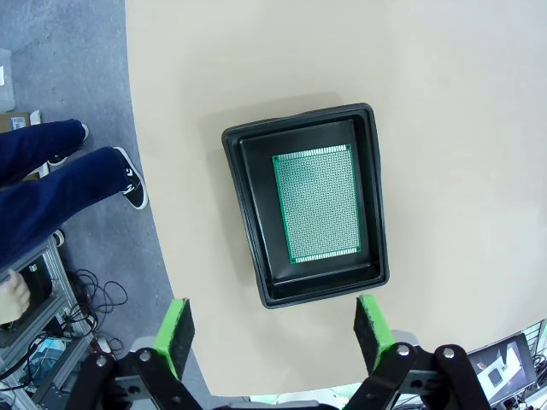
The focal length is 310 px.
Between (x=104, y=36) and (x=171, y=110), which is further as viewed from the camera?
(x=104, y=36)

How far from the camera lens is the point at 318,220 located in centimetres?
31.8

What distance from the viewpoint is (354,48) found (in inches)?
10.52

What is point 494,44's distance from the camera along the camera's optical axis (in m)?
0.259

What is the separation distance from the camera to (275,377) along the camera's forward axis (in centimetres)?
39.1

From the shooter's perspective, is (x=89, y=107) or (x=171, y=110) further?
(x=89, y=107)

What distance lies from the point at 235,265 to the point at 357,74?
0.781 ft

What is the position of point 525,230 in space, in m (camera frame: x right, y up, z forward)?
(0.357, -0.030, 0.332)

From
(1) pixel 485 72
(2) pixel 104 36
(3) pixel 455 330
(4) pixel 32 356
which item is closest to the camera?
(1) pixel 485 72

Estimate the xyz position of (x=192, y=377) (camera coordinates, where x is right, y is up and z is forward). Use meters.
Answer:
(-0.449, -0.929, 1.483)

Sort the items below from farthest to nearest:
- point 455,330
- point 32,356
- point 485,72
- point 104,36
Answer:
point 32,356 → point 104,36 → point 455,330 → point 485,72

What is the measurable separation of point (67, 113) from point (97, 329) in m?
1.116

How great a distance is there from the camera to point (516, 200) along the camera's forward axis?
318 millimetres

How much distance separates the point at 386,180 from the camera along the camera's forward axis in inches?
12.15

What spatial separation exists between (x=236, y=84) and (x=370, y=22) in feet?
0.491

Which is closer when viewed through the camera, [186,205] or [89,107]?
[186,205]

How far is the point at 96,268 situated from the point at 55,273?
0.699 feet

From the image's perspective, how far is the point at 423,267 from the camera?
13.48 inches

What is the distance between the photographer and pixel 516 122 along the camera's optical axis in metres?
0.287

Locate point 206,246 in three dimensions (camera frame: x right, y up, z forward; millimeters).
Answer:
(-73, -41, 327)

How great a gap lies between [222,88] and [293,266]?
0.659ft

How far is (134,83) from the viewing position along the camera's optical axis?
10.72 inches

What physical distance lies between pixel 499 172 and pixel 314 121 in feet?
0.811
